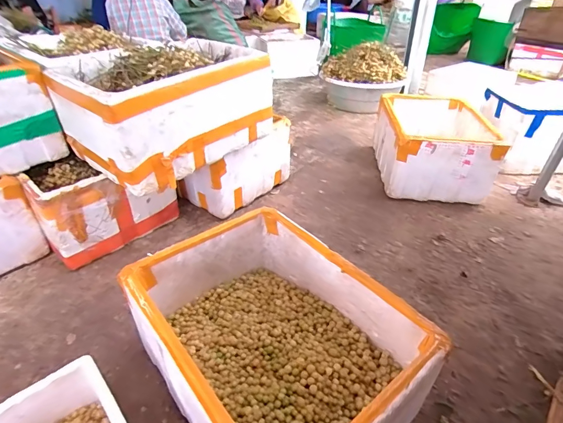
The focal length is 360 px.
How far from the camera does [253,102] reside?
1180 mm

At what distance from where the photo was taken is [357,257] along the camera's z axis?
4.205 feet

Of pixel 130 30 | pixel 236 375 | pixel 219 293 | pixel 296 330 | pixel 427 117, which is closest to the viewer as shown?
pixel 236 375

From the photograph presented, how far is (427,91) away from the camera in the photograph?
218.5 cm

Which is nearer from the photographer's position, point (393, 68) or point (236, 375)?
point (236, 375)

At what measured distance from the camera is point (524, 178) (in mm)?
1700

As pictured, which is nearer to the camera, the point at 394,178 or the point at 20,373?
the point at 20,373

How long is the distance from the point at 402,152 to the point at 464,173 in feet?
0.943

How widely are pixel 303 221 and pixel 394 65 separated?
1354 mm

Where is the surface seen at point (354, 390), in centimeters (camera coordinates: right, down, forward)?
(14.7, 36.2, 71.8)

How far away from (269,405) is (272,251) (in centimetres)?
44.6

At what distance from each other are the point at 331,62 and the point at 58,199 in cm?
176.9

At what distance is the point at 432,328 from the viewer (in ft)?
2.330

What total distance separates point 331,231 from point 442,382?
61.7 centimetres

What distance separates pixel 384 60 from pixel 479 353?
68.98 inches

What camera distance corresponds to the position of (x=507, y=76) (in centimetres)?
217.0

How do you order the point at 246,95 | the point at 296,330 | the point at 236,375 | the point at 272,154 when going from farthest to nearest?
1. the point at 272,154
2. the point at 246,95
3. the point at 296,330
4. the point at 236,375

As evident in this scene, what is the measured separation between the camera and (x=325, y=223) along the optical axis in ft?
4.597

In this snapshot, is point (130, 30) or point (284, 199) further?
point (130, 30)

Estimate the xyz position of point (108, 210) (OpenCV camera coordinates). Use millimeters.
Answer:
(-548, -2, 1123)

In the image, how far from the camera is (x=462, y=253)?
1.299 meters

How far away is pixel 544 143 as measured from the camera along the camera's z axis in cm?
161.9

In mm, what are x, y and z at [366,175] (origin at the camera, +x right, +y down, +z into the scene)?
(402, -170, 1692)
